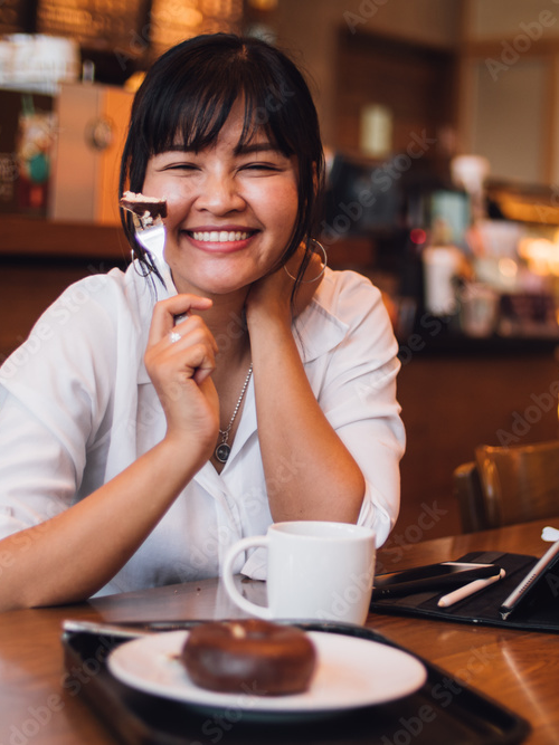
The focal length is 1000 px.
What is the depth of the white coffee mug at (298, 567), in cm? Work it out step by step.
Edges: (221, 566), (374, 575)
True size across the view ≈ 13.1 cm
Size in pixels = sqrt((374 - 221)^2 + (575 - 566)^2) = 153 px
Distance = focal length * true size / size in pixels = 1000 * 13.1 / 153 = 85.6 cm
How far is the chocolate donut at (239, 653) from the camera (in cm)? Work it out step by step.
Edges: (181, 651), (316, 662)
True size across the view ≈ 8.7 cm
Size in pixels = sqrt((316 - 181)^2 + (662 - 651)^2) = 135 px
Distance = focal length * true size / size in pixels = 1000 * 8.7 / 135 = 64.4 cm
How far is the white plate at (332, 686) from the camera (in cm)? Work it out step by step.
Edges: (108, 672), (426, 672)
True size across the view ≈ 21.9 cm
Size in pixels = 426 - 108 = 318 px
Distance = focal length * true size / size in pixels = 1000 * 21.9 / 318 = 68.9 cm
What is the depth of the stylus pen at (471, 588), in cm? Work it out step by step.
Edges: (437, 605), (505, 571)
True size across the view ≈ 8.1 cm
Size in pixels = sqrt((505 - 437)^2 + (605 - 571)^2) = 76 px
Distance = focal length * true size / size in pixels = 1000 * 8.1 / 76 = 106.6 cm
